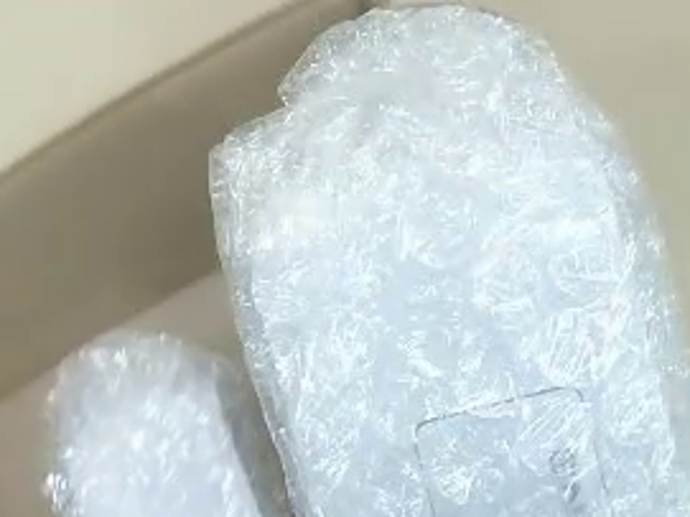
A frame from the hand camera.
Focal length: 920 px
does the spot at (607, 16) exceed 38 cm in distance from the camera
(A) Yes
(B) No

(B)

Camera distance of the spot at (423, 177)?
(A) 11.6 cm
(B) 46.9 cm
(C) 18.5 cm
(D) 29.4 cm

(A)

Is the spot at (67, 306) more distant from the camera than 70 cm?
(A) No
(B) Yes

(A)

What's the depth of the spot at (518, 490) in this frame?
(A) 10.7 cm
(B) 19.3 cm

(A)

